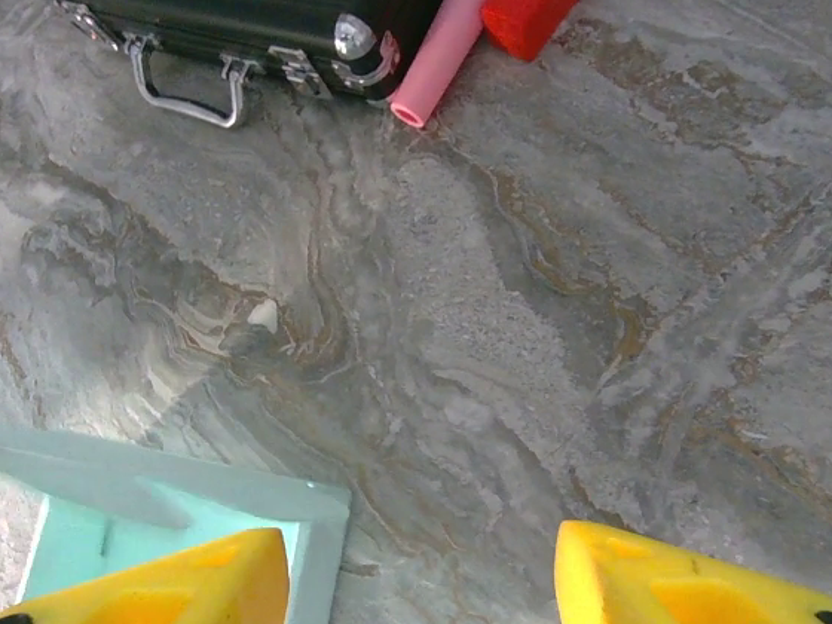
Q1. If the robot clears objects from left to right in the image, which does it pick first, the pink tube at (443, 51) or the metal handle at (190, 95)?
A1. the metal handle

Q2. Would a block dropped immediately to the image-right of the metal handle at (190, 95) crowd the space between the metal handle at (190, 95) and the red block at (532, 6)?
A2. yes

